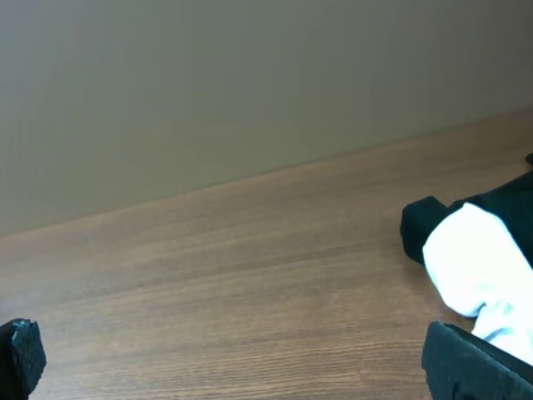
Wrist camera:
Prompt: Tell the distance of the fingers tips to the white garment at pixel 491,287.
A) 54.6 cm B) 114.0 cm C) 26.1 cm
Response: C) 26.1 cm

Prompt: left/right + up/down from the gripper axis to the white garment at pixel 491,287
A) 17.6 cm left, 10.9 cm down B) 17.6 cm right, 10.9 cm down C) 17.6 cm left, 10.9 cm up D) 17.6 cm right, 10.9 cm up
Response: B) 17.6 cm right, 10.9 cm down

